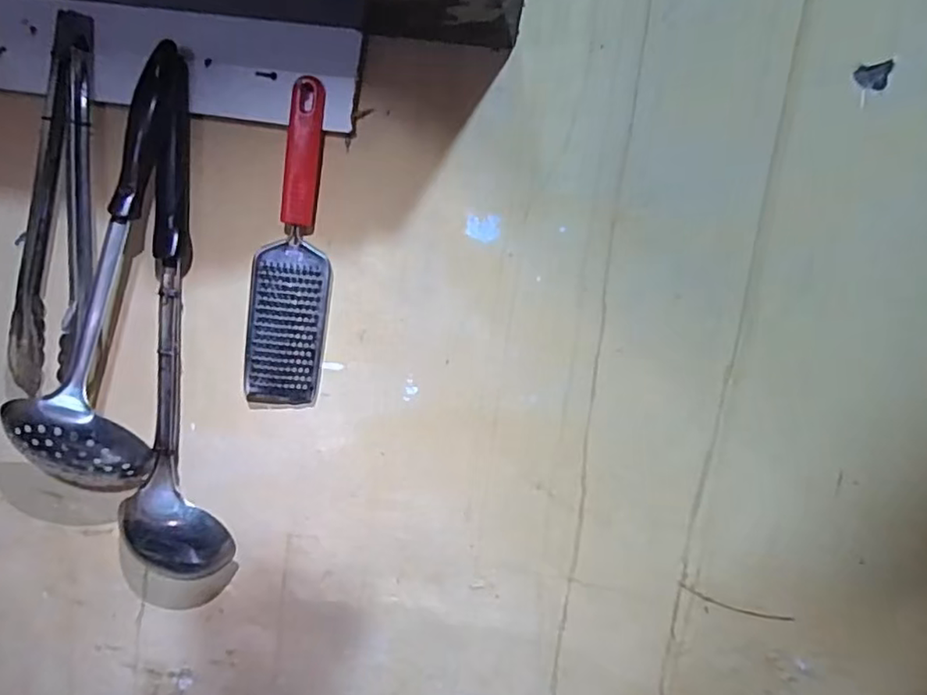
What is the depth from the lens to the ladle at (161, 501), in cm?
45.6
